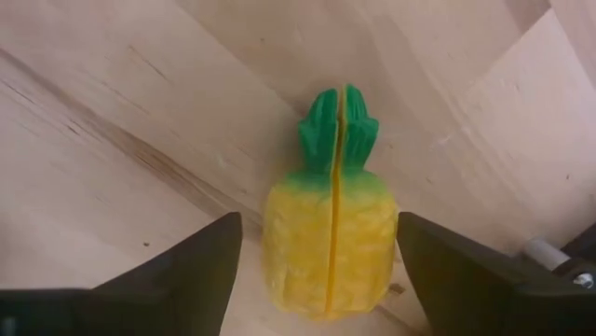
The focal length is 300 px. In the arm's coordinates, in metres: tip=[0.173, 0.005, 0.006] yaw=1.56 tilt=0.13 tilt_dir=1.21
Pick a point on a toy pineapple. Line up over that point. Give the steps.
Toy pineapple: at (331, 233)
Spot straight below the gripper: (324, 220)
Offset right in the image ≈ -0.001 m
Offset up in the image ≈ 0.003 m
Image right, in the arm's axes = (cos(yaw), sin(yaw)) = (cos(1.56), sin(1.56)) = (0.011, 1.000)
Image up, in the arm's axes = (-sin(yaw), cos(yaw)) = (-1.000, 0.011)
Move = offset right * image right + offset up * image up = -0.001 * (0.011, 1.000) + 0.003 * (-1.000, 0.011) = (-0.003, -0.001) m
New position = tip + move = (0.173, 0.005) + (-0.003, -0.001) = (0.170, 0.004) m
Distance to move = sqrt((-0.003)^2 + (-0.001)^2) = 0.003 m
Lined up to begin with (within 0.02 m)? 0.003 < 0.02, so yes
